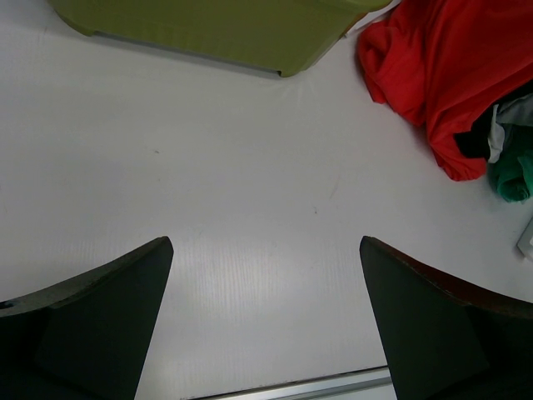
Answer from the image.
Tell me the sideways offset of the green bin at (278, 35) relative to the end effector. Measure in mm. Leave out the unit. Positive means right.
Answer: +12
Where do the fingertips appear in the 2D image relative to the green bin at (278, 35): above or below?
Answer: below
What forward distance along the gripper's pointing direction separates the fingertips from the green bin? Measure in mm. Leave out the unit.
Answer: 292
